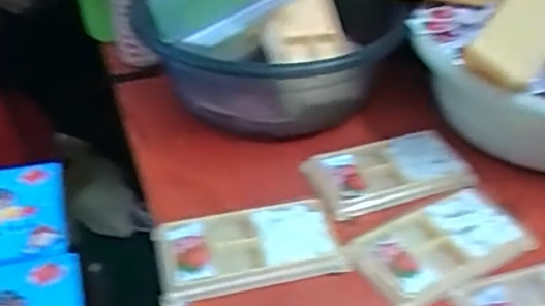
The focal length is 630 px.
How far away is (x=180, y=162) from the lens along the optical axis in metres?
0.594

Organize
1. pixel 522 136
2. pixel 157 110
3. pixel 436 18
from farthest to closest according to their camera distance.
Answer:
1. pixel 157 110
2. pixel 436 18
3. pixel 522 136

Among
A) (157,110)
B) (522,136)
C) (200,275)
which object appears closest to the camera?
(200,275)

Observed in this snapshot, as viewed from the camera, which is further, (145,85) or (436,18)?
(145,85)

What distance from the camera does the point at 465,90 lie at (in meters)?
0.525

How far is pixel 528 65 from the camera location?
1.636ft

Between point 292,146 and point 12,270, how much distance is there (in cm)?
32.4

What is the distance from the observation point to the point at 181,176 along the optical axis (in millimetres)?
575

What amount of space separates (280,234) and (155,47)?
7.97 inches

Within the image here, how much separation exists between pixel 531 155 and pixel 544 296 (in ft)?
0.496

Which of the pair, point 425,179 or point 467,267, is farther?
point 425,179

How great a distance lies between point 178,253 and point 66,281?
0.237m

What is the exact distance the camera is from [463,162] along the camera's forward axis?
1.861 ft

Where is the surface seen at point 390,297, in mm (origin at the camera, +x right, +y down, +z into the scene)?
(86, 105, 454)

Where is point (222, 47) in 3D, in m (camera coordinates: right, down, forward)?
(-0.048, -0.103, 0.629)

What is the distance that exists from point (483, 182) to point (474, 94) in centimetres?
9.2

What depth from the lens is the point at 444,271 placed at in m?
0.464

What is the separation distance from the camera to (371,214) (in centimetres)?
52.7

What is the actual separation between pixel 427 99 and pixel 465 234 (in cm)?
16.9

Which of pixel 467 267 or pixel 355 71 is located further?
pixel 355 71

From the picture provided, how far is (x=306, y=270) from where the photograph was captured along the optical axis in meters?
0.474

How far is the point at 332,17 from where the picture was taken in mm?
641

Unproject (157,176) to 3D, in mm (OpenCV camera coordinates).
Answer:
(-102, 21, 573)
